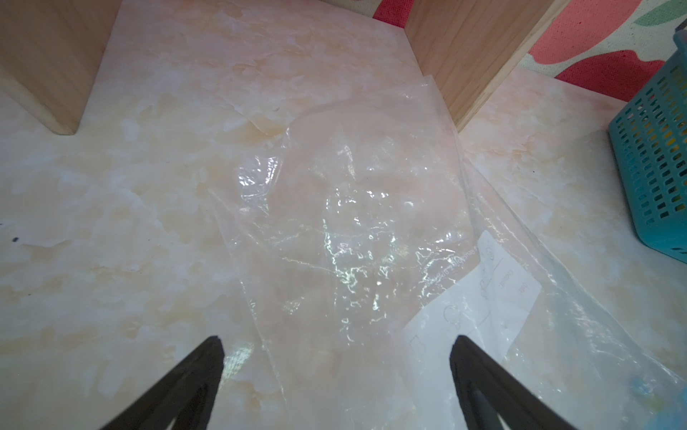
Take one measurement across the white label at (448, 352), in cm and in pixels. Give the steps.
True size ≈ 15.7 cm
Edge pixels: (417, 408), (505, 251)
Size in the image = √((505 - 417)² + (408 - 251)²) = 180 px
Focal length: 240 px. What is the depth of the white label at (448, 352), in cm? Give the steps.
Depth = focal length · true size / size in the image = 240 · 15.7 / 180 = 20.9 cm
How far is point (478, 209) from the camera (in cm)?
25.4
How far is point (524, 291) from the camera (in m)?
0.22
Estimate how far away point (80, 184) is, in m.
0.19
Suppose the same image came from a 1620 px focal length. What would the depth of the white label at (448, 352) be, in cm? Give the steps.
Depth = focal length · true size / size in the image = 1620 · 15.7 / 180 = 141.3 cm
